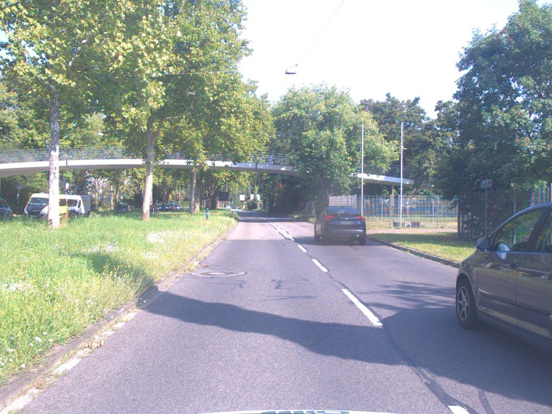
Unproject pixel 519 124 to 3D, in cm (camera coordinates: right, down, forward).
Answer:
(821, -265, 1878)

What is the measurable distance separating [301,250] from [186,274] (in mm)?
7475

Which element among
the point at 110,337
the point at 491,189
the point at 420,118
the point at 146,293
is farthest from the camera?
the point at 420,118

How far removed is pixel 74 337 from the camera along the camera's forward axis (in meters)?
5.87

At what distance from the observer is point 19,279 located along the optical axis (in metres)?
7.14

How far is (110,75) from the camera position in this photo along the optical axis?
22.9 m

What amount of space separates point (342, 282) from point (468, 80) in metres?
11.6

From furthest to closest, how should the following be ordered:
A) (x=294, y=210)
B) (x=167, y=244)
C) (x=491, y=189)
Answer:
(x=294, y=210)
(x=491, y=189)
(x=167, y=244)

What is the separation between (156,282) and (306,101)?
44.6m

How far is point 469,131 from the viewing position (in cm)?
2140

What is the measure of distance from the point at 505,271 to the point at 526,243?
0.38 meters

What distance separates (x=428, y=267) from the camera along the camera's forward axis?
1385 cm

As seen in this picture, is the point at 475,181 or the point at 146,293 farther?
the point at 475,181

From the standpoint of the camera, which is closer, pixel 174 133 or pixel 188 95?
pixel 188 95

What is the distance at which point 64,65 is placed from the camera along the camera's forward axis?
18.5 m

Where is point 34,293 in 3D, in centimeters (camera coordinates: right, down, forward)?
(-288, 99, 666)

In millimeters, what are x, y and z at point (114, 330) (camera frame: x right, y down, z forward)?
(-1960, 1425, 6749)

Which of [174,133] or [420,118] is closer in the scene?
[174,133]

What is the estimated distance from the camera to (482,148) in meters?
23.4

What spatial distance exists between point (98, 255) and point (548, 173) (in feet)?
51.3

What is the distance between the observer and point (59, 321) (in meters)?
5.81

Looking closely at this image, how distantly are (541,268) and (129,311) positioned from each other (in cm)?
535

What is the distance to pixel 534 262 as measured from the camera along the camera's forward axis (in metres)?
5.51
